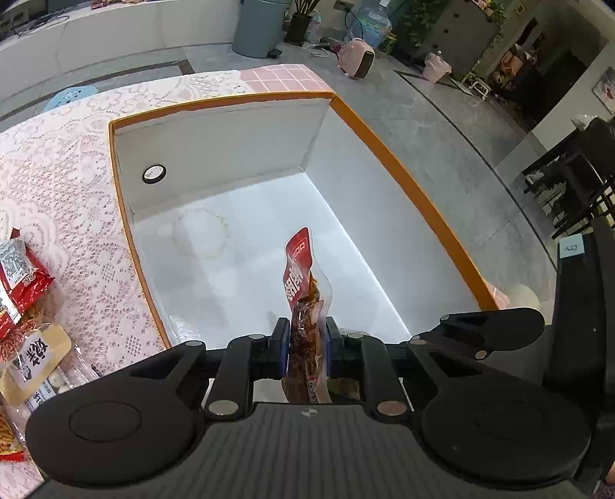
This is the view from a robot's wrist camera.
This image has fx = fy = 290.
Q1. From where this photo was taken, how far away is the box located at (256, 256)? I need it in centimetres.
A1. 26.1 centimetres

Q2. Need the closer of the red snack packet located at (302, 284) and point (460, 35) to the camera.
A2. the red snack packet located at (302, 284)

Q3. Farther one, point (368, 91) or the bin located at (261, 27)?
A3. point (368, 91)

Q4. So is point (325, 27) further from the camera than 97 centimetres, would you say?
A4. yes

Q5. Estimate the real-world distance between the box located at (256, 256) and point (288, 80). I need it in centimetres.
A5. 37.3 centimetres

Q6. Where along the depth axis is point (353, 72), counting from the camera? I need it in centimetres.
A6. 139.3 centimetres

